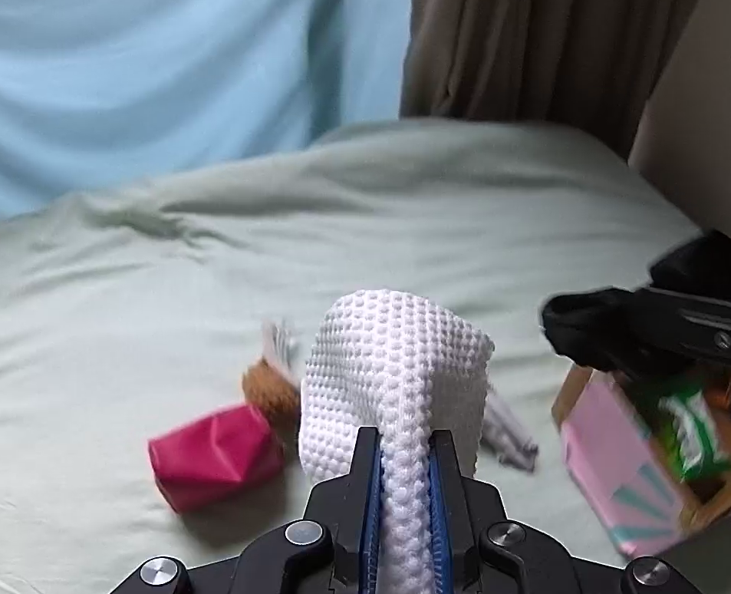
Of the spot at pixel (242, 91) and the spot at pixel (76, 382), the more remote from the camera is the spot at pixel (242, 91).
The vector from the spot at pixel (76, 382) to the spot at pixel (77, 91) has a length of 64 centimeters.
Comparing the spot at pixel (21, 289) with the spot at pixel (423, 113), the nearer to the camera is the spot at pixel (21, 289).
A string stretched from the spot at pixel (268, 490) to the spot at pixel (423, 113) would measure 70 centimeters.
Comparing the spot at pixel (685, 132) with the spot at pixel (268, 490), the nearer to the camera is the spot at pixel (268, 490).
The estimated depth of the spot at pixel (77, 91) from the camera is 73 centimeters.
